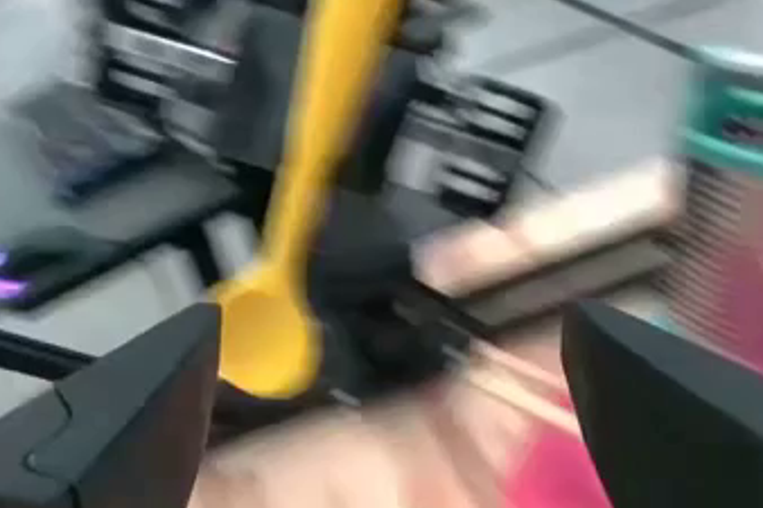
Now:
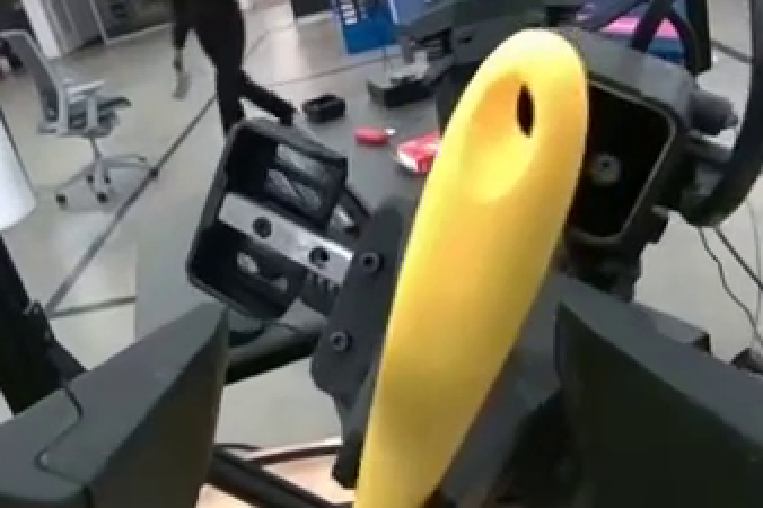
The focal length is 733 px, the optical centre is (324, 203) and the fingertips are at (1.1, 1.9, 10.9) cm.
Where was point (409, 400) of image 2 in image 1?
[325, 145]
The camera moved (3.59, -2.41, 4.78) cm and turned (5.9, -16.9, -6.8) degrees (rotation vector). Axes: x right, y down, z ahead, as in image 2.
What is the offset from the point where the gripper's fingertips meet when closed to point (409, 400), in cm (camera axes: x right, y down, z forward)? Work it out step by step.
In image 1: (325, 145)
Lens distortion: small
Corrected for the turn = (325, 145) rotated by (-5.9, 16.9, 6.8) degrees = (550, 234)
Shift in y = 234 - 400 = -166 px
Pixels from centre = 234 - 203 = 31 px
Depth = (focal length * move down - pixels from centre * move ahead) / shift = (733 * (-2.41) - 31 * 4.78) / (-166) = (-1766.53 - 148.18) / (-166) = -1914.71 / (-166) = 11.5 cm
Right of the camera = (x - centre x) * depth / focal length = (409 - 324) * 11.5 / 733 = 1.3 cm
Down from the camera = (y - centre y) * depth / focal length = (400 - 203) * 11.5 / 733 = 3.1 cm
From the fingertips = (right, down, depth) - fingertips = (1.3, 3.1, 11.5) - (1.1, 1.9, 10.9) = (0.2, 1.2, 0.6) cm
If I closed now, would that point be between the fingertips? maybe
